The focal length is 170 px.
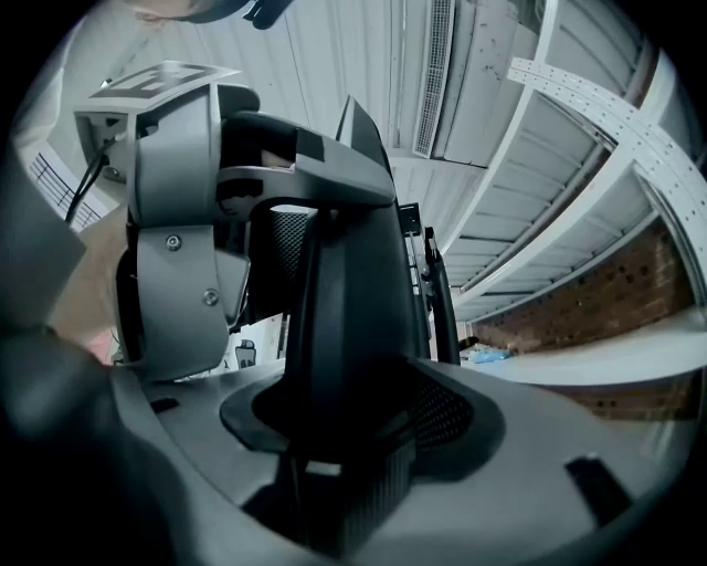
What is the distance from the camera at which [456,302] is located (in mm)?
1005

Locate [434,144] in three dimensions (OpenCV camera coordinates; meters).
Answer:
(0.643, -1.124, 1.090)

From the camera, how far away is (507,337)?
1117mm

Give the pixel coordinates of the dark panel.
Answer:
[354,289]

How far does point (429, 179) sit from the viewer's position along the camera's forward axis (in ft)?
5.538

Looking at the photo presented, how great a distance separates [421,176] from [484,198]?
121.5cm

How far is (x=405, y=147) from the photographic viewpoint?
4.506 ft

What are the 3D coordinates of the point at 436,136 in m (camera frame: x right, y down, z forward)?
(0.642, -1.152, 1.024)

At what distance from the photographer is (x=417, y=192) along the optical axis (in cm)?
188.9

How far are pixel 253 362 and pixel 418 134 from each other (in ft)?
13.582

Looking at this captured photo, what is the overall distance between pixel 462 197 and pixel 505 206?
136.5cm

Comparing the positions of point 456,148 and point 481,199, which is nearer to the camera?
point 481,199

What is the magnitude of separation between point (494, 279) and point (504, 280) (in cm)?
4.7

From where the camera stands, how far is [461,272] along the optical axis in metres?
1.532

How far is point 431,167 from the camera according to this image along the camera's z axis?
4.414ft

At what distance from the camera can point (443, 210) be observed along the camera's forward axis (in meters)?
2.093

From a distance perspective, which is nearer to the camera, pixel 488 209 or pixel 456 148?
pixel 488 209
